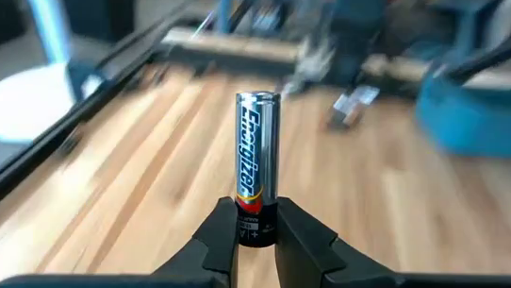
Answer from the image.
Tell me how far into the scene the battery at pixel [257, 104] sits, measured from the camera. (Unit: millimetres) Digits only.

89

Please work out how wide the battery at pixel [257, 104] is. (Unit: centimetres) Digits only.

1.3

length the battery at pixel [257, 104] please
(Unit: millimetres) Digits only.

48

